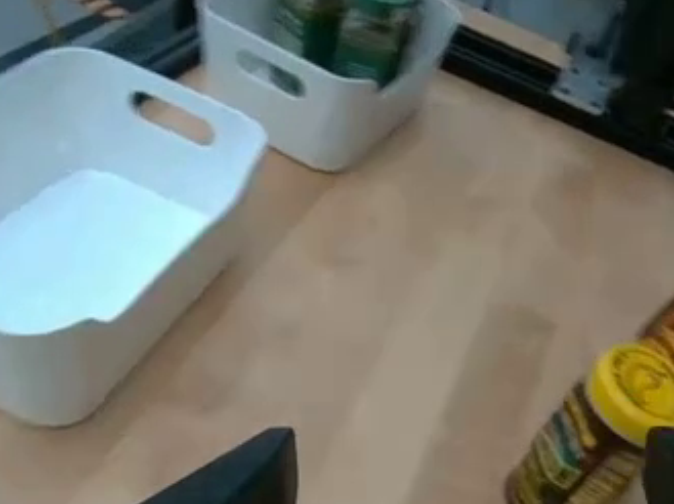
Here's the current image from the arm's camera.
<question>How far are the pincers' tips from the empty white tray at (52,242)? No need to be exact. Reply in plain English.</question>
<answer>approx 36 cm</answer>
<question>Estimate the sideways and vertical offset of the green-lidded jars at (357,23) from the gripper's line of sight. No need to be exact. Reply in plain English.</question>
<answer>Shift it 5 cm to the left and 11 cm up.</answer>
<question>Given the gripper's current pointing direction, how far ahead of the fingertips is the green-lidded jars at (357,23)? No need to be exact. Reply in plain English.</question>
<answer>Roughly 43 cm.</answer>
